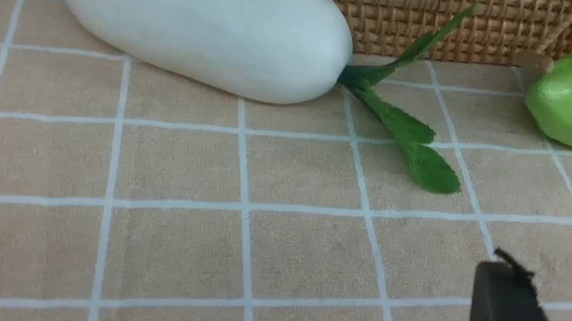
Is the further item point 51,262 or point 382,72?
point 382,72

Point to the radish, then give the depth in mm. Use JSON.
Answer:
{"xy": [205, 13], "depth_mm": 285}

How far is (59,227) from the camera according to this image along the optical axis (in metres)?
0.24

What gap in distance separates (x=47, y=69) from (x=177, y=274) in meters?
0.12

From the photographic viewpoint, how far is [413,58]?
0.32 meters

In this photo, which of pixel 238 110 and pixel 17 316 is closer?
pixel 17 316

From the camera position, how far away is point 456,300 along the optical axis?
25.5 cm

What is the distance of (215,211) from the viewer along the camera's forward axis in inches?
10.33

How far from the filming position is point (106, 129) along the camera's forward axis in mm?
281

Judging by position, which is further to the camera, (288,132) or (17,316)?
(288,132)

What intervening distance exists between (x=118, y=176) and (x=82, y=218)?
0.02m

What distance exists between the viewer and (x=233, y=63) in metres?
0.29

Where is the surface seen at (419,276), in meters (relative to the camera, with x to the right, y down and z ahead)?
(0.052, 0.045, 0.260)

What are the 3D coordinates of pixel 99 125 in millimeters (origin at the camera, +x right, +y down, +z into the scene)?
(-77, -15, 281)

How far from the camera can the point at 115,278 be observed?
234 mm

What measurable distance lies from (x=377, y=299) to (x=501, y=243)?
0.07 m

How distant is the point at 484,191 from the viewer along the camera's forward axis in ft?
0.98

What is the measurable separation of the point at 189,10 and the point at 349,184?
0.332 ft
